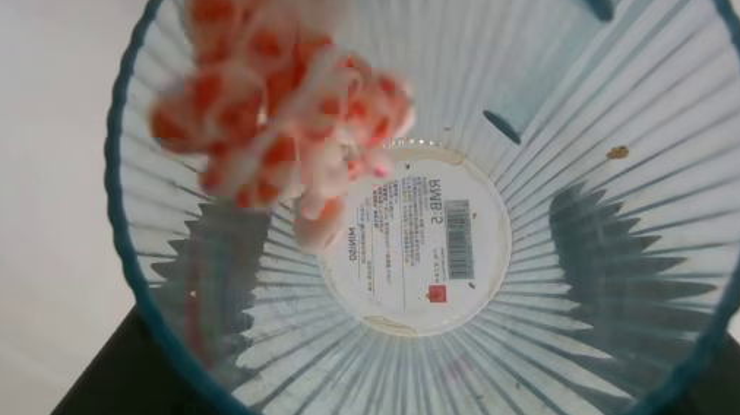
> Please report the distance between the lens and the spot at pixel 8,135. Answer in cm.
36.8 cm
> Work out how far the spot at pixel 35,5 is from the spot at pixel 51,246. Answer in cm.
32.9 cm
> The spot at pixel 69,38 is how far from the camera? Answer in cm.
27.0 cm
> If you measured straight from the spot at pixel 69,38 to the spot at pixel 6,135 with a ruler, what would you get? Answer in cm.
15.6 cm
